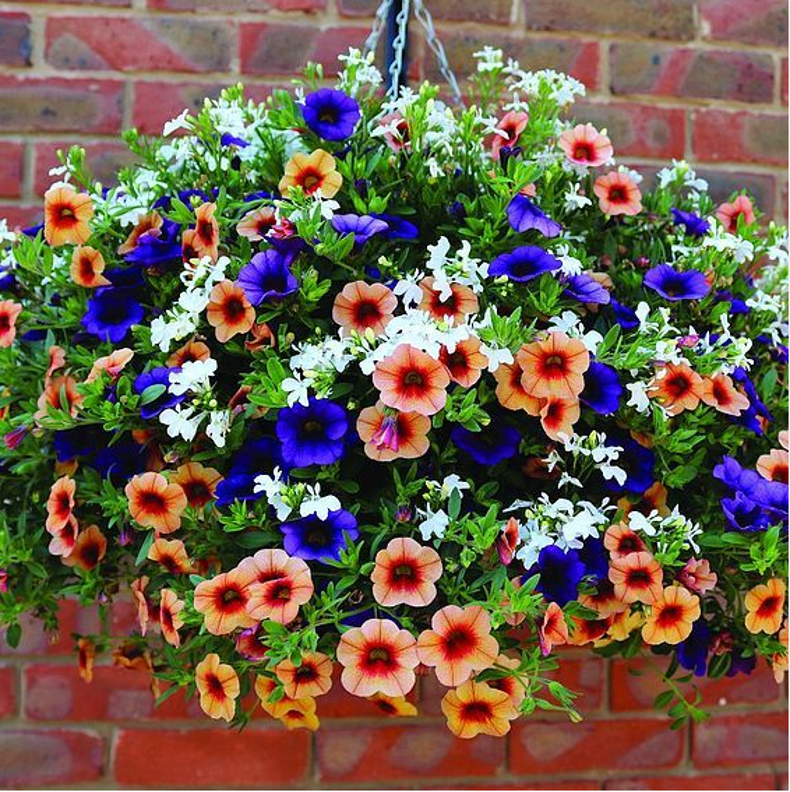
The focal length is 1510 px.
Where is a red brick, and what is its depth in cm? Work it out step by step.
Position in the image: (211, 757)
Edge pixels: (115, 759), (309, 757)
Size in the image = sqrt((309 - 115)^2 + (759 - 757)^2) = 194 px
Actual size: about 21.5 cm
Depth = focal length * actual size / size in the image = 1510 * 21.5 / 194 = 167.3 cm
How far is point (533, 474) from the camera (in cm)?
125.8
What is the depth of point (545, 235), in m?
1.244
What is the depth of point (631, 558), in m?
1.190
